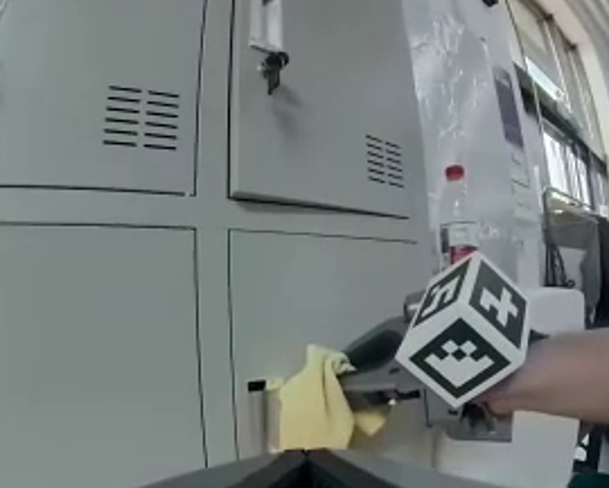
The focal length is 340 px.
How much is the distance from the lockers at <50, 276> to the cloth at <312, 398>?
1. 10 inches 2. 18 inches
Answer: 1
How much is the distance from pixel <495, 254> to pixel <177, 367>?
1. 27 inches 2. 7 inches 3. 14 inches
Answer: 1
How much is the distance from pixel <454, 330> to pixel <7, 220>?
1. 28 inches 2. 20 inches 3. 40 inches 4. 14 inches
Answer: 4
How much is the distance from pixel <546, 306> to pixel <107, 353>?
1. 51 inches 2. 27 inches 3. 14 inches
Answer: 2
Check whether the cloth at <312, 398> lies at a greater depth than the lockers at <50, 276>.
1. No 2. Yes
Answer: 2
Find the distance between pixel <546, 306> and the camera.
1. 21 inches 2. 11 inches 3. 6 inches 4. 40 inches
Answer: 1
I'm trying to figure out if pixel <7, 220> or pixel <495, 254> is closer to the camera. Which?
1. pixel <7, 220> 2. pixel <495, 254>
Answer: 1
